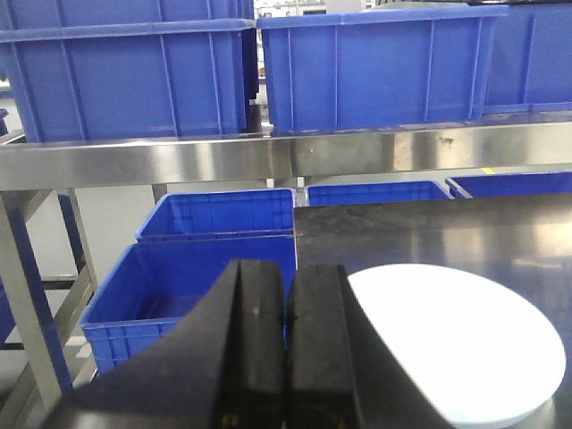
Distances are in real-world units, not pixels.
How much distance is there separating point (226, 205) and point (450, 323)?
3.505ft

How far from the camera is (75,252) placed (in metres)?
1.431

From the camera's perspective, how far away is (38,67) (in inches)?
24.11

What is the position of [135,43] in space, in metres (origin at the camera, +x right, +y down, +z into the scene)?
(-0.190, -0.207, 0.603)

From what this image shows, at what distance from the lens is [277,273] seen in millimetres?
112

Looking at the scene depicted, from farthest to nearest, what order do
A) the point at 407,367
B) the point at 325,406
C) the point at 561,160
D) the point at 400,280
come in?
the point at 561,160
the point at 400,280
the point at 407,367
the point at 325,406

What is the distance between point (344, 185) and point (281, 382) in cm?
130.1

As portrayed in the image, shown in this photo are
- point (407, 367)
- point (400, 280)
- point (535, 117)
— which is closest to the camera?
point (407, 367)

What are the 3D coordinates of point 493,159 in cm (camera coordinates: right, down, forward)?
(30.4, -5.0, 61.8)

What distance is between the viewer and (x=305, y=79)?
0.661 meters

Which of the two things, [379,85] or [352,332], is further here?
[379,85]

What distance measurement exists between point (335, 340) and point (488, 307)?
36.1 centimetres

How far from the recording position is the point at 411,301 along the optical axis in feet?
1.332

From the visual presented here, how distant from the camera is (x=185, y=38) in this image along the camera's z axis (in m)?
0.603

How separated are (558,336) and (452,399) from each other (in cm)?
11.0

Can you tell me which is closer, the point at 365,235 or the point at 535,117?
the point at 365,235

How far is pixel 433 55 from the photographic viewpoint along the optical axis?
64.5cm

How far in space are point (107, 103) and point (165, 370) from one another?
630 millimetres

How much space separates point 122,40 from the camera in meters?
0.601

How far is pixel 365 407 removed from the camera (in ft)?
0.213

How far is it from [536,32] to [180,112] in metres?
0.588

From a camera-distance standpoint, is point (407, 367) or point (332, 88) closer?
point (407, 367)

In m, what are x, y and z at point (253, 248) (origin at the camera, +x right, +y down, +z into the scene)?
(-0.054, 0.131, 1.089)
